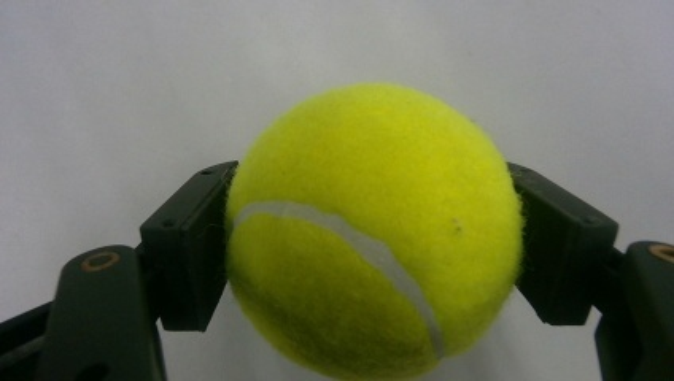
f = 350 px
Query: Roughly how far is point x=463, y=83 from point x=423, y=273 in the actual scene, in centimeters?
Result: 8.5
Query: closer to camera: point x=623, y=302 or point x=30, y=275?
Result: point x=623, y=302
Query: For this image, determine the depth of point x=361, y=232. Report lengths in centimeters.
Result: 6.2
Query: 11 cm — is point x=423, y=273 closer than that to the camera? Write 1 for yes and 0 for no.
Result: 1
Query: How much distance separates the camera from point x=331, y=319, in centimeters?
Result: 6.5
